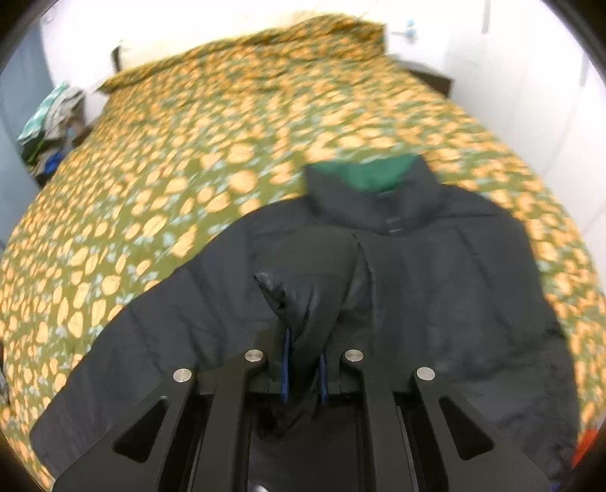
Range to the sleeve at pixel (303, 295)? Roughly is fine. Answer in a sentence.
It's 8 cm away.

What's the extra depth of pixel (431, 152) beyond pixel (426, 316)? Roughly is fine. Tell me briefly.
Around 19 cm, I think.

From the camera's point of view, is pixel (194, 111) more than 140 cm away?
no

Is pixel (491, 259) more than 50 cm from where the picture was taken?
no

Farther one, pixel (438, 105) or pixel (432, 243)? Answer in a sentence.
Pixel (438, 105) is further.

